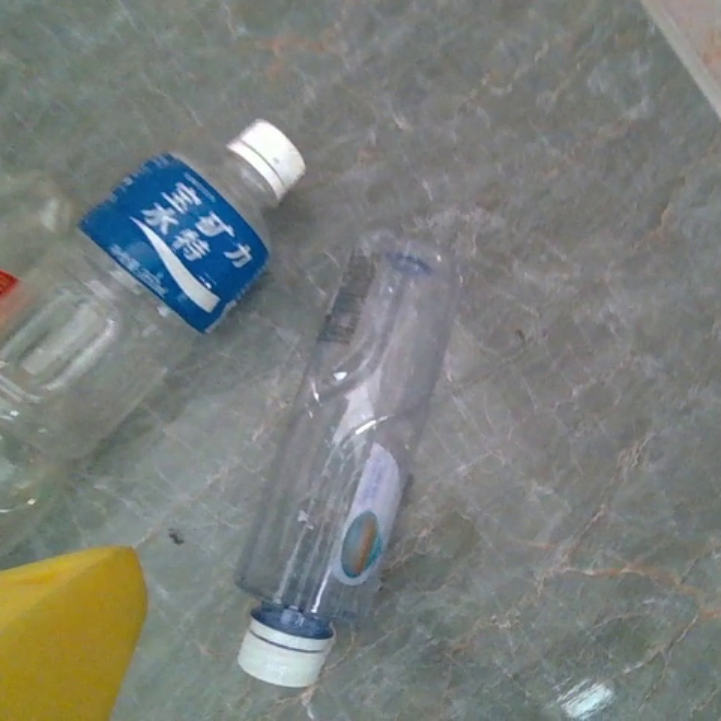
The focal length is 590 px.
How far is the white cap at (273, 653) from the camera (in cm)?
22.3
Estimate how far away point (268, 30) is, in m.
0.319
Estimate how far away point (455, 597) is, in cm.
26.5
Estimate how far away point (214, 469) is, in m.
0.267
